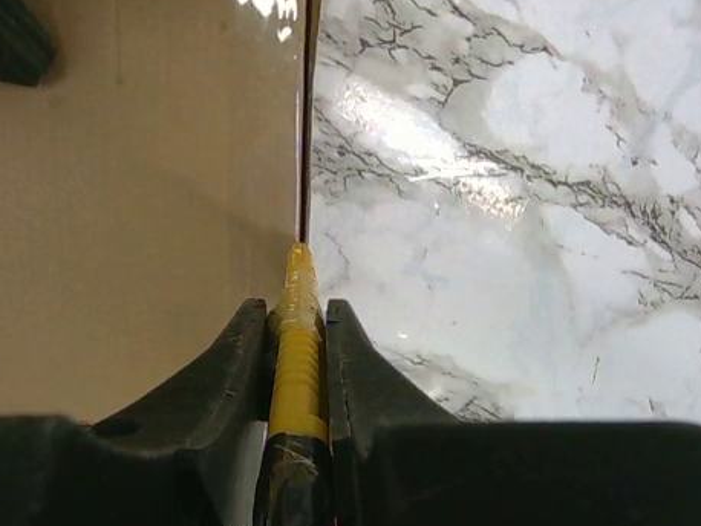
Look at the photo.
For this photo, is pixel column 369, row 32 or pixel column 276, row 9 closer to the camera?
Answer:
pixel column 276, row 9
Tell me the distance from the camera to pixel column 290, row 242.
Answer:
20cm
Can you see whether pixel column 622, row 45 or pixel column 660, row 358 is farther from the camera?
Answer:
pixel column 660, row 358
the depth at pixel column 479, row 358?
Answer:
28cm
What depth would a depth sensor at the camera report for pixel column 446, row 228?
Answer:
27cm
